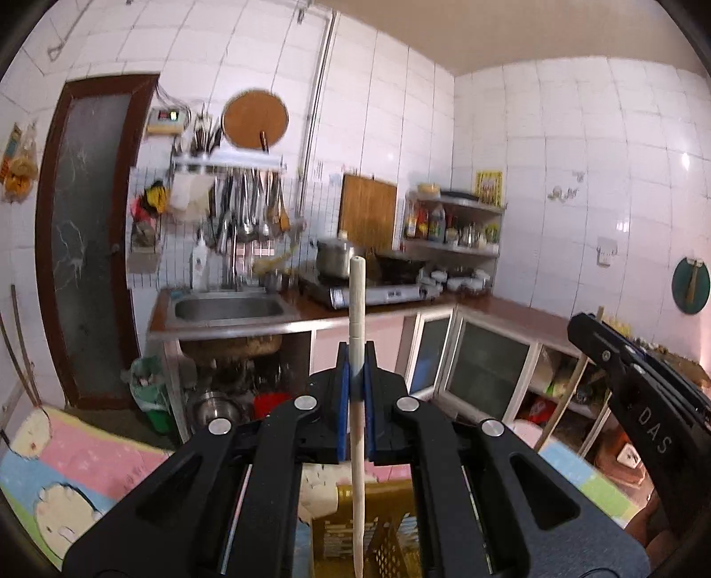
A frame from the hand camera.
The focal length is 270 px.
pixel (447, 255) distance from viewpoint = 2.168 m
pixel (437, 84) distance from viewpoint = 1.871 m
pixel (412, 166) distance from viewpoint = 1.903 m
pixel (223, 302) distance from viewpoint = 1.098 m
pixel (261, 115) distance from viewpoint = 1.206 m
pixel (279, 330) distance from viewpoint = 0.932 m
